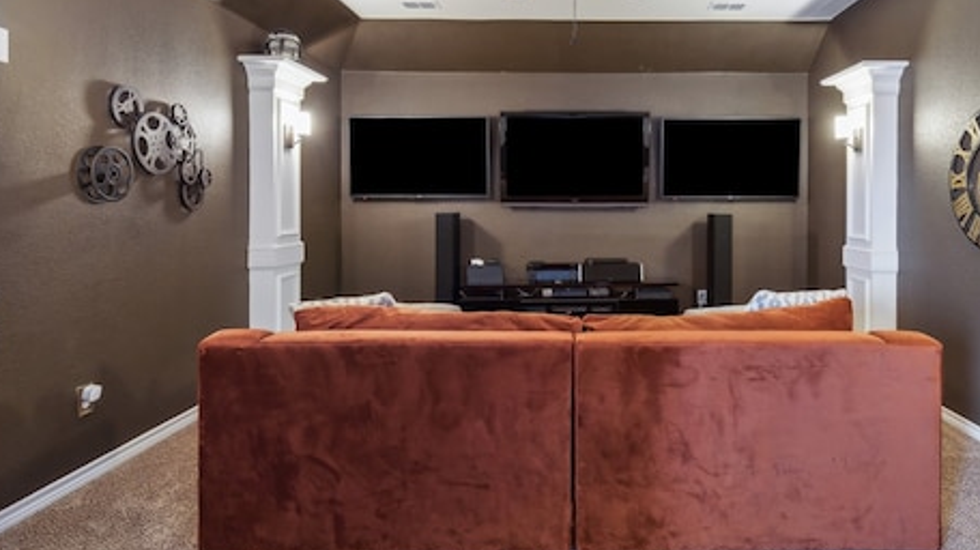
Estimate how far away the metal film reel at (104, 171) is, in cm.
283.0
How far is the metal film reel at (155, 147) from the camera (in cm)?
316.6
